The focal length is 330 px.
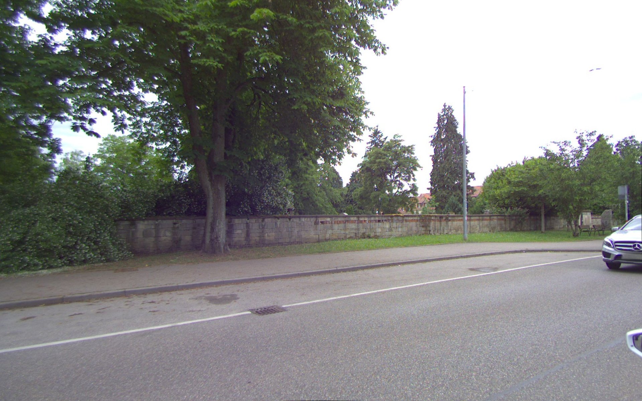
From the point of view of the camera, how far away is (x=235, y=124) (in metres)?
14.6

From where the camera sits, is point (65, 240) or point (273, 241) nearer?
point (65, 240)

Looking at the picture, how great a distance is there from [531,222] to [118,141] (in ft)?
195

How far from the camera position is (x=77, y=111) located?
35.9 feet

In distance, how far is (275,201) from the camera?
16.4 meters

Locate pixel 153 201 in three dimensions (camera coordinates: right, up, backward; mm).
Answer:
(-7067, 49, -13685)

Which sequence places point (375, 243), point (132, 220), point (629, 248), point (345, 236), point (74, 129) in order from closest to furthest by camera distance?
point (629, 248) < point (74, 129) < point (132, 220) < point (375, 243) < point (345, 236)

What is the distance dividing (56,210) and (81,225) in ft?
2.34

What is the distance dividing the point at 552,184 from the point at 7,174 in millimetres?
28111

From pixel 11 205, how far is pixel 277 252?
25.3 ft

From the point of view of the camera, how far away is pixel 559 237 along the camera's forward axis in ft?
61.2

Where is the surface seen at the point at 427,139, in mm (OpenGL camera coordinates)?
(18185, 10749, -57682)

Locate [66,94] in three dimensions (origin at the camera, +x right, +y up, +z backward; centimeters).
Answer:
(-531, 215, -680)

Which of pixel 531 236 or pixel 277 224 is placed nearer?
pixel 277 224

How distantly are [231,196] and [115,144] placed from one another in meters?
46.0

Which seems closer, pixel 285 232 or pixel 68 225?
pixel 68 225

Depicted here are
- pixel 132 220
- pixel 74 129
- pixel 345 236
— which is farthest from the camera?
pixel 345 236

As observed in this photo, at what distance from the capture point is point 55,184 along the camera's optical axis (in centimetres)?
948

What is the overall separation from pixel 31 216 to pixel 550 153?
83.7 feet

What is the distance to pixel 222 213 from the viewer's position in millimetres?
12159

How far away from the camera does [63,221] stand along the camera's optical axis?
29.8 feet

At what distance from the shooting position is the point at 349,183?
2805 inches

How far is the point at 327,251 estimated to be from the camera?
12.5 metres
